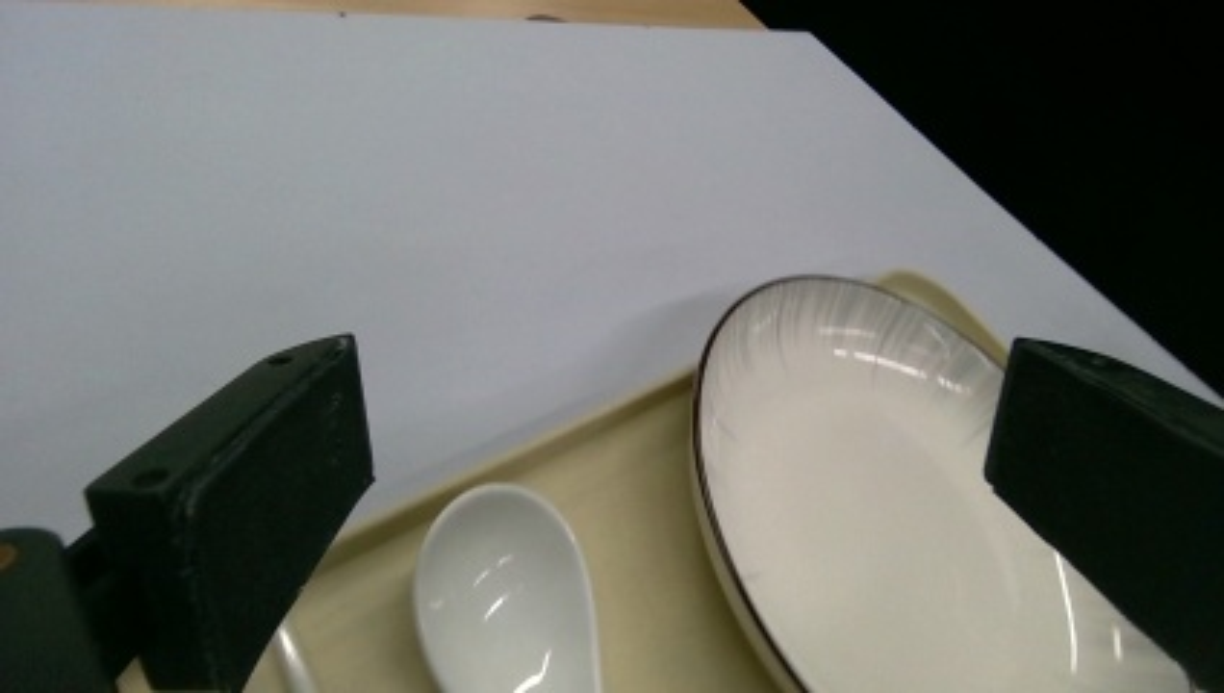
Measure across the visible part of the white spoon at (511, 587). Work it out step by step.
Real size ≈ 4.2 cm
Edges: (414, 587), (590, 587)
Apparent size = 590 - 414 = 176 px
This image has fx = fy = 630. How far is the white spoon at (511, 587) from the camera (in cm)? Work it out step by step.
Depth = focal length × real size / apparent size = 630 × 4.2 / 176 = 15.0 cm
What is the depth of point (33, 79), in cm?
19.7
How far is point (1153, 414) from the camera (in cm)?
6.8
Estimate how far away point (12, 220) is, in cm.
16.8
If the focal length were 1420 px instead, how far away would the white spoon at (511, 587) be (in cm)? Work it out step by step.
Depth = focal length × real size / apparent size = 1420 × 4.2 / 176 = 33.9 cm
